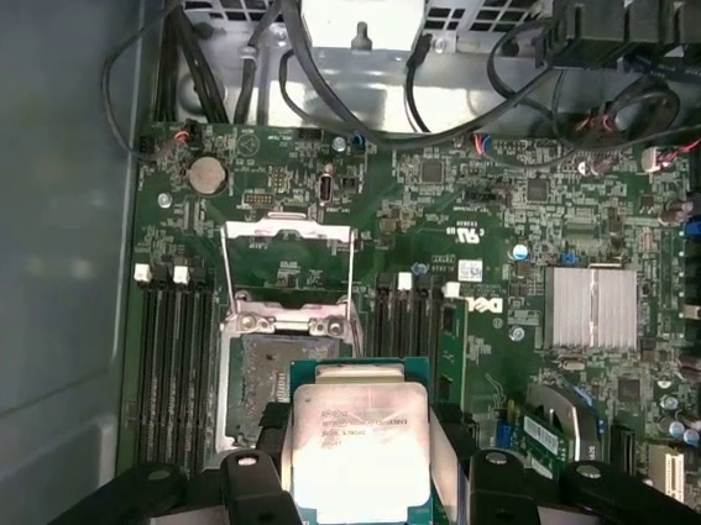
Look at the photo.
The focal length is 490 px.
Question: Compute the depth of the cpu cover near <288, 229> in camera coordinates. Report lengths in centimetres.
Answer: 25.5 cm

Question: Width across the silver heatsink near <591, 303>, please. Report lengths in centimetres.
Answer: 4.7 cm

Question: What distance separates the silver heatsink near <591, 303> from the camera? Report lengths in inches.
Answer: 9.9 in

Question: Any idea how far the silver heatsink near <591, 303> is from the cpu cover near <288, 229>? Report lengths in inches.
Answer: 6.3 in

